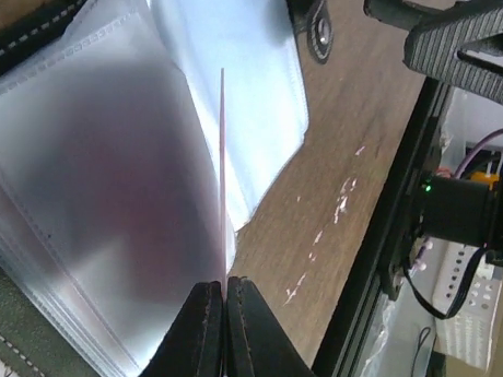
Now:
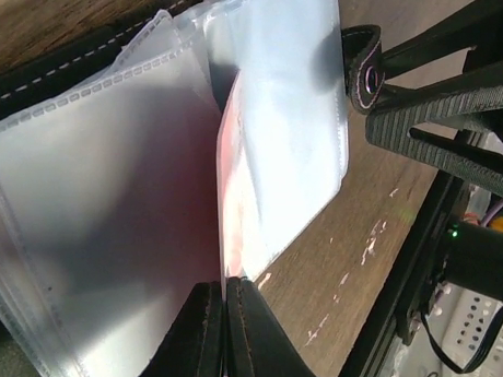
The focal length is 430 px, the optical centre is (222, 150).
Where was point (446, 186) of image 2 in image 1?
[416, 143]
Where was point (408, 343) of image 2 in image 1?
[394, 299]
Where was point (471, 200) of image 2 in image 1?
[445, 155]
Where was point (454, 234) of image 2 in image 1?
[427, 188]
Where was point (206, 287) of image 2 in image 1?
on the gripper
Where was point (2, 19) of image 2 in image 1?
out of view
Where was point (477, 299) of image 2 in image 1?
[461, 253]
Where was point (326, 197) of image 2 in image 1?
[281, 152]
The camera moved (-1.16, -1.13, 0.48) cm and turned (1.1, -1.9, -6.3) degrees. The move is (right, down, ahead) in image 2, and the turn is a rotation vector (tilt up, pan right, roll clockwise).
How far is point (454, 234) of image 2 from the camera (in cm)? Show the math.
Same point in image 1: (427, 188)
Lens distortion: small
With the camera's turn undone = (427, 188) rotated by (-1.1, 1.9, 6.3) degrees = (439, 221)
Parallax in x = 439 - 454 = -15 px
Pixels from centre = 439 - 222 = 217 px
Depth = (focal length * move right - pixels from centre * move ahead) / parallax = (430 * (-1.16) - 217 * 0.48) / (-15) = (-498.8 - 104.16) / (-15) = -602.96 / (-15) = 40.2 cm
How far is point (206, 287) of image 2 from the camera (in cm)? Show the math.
Same point in image 1: it moves with the camera, so can't triangulate
Estimated depth: about 8.6 cm
